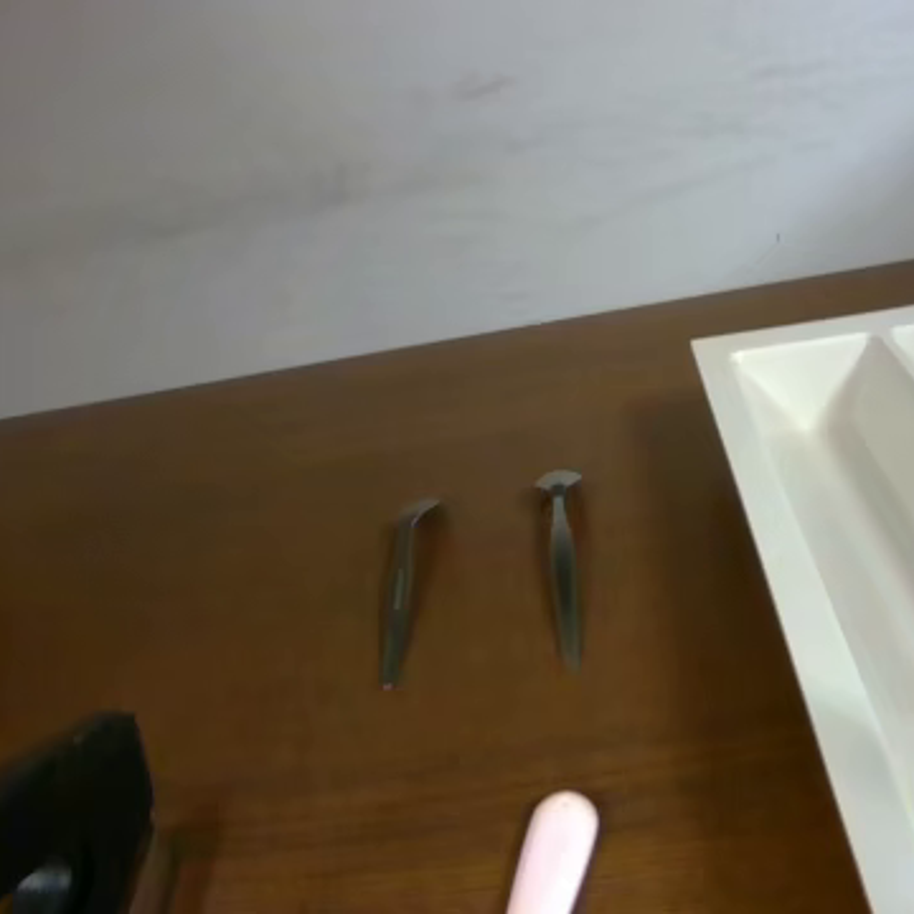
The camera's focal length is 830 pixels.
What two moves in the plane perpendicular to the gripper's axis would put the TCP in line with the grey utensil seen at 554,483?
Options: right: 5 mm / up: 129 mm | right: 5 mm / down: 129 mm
right: 5 mm / down: 129 mm
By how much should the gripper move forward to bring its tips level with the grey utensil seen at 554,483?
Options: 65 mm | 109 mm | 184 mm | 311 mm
311 mm
